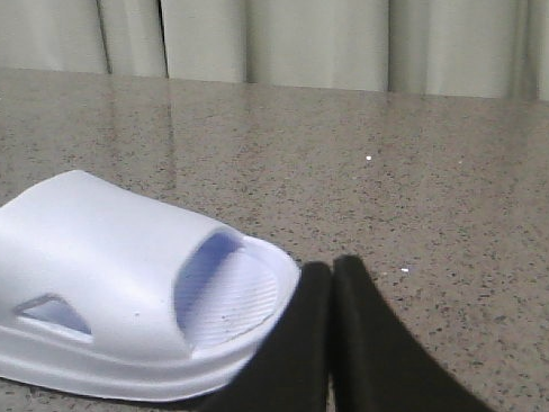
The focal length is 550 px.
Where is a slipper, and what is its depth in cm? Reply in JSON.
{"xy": [110, 292], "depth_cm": 20.7}
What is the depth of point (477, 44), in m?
0.615
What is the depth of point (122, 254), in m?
0.220
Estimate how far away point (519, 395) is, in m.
0.220
